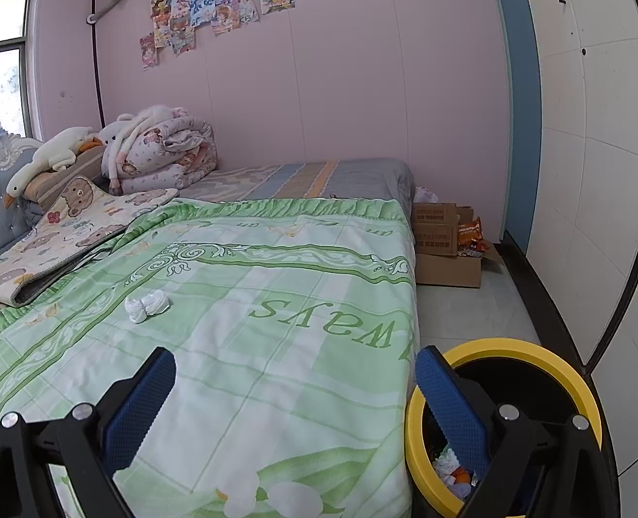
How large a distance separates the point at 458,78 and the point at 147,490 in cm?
185.0

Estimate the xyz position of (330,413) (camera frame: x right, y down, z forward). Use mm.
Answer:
(15, 167, 291)

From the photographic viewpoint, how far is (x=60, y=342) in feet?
1.261

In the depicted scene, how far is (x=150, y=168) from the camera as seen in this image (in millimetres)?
1373

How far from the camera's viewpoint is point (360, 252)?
0.624m

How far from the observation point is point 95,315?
0.465m

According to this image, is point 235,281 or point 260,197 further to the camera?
point 260,197

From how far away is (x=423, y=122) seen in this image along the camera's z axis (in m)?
1.446

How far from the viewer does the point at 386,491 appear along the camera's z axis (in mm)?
206

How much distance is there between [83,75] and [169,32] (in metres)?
0.956

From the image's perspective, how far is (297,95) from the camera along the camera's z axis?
1546 mm

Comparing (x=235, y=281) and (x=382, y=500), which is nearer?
(x=382, y=500)

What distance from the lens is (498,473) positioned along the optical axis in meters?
0.043

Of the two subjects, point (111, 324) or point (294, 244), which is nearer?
point (111, 324)

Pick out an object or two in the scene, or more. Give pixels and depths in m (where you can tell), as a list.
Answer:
- yellow-rimmed trash bin (582, 385)
- white wardrobe (596, 143)
- blanket (286, 337): 0.402 m

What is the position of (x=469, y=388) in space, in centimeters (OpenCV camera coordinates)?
(4.6, 3.9, 7.6)

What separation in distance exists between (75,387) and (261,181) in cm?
124.0

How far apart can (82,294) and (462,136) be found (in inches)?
70.40
